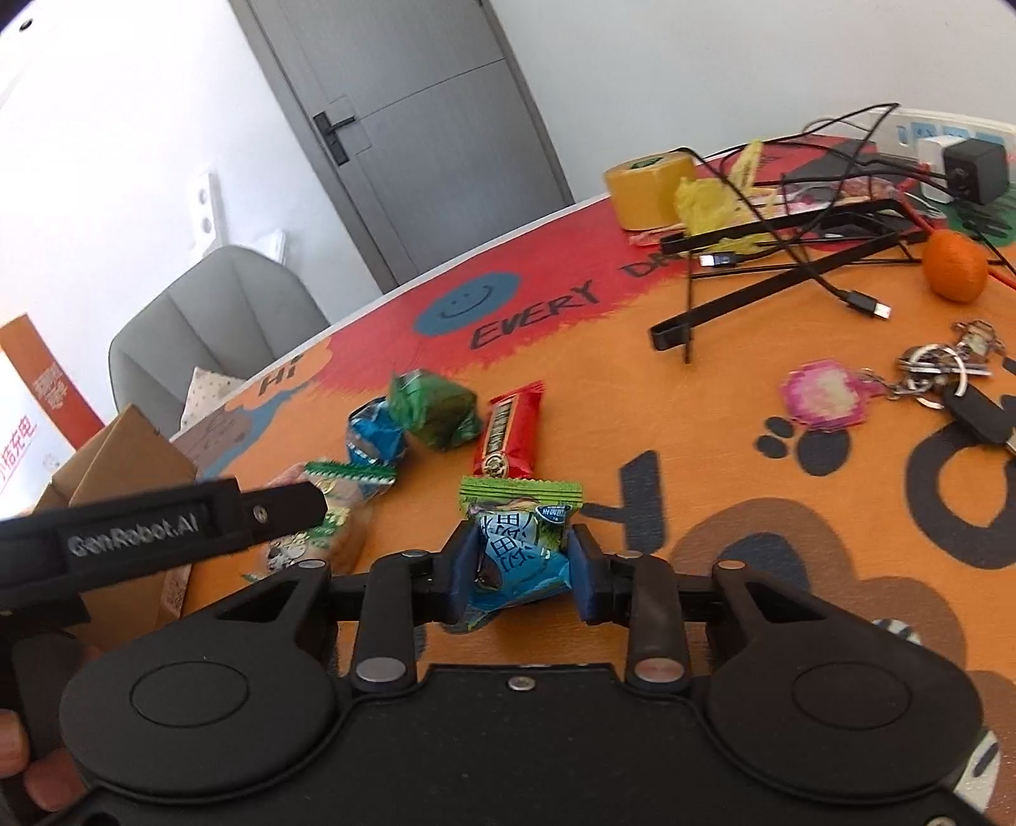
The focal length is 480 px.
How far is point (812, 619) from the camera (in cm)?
6.6
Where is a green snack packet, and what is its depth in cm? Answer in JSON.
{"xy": [428, 405], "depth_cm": 21.3}
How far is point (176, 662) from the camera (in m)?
0.047
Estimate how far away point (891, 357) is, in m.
0.169
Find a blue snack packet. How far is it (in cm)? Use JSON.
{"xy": [375, 440], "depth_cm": 23.1}
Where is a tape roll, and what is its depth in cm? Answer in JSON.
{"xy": [643, 185], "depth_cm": 33.0}
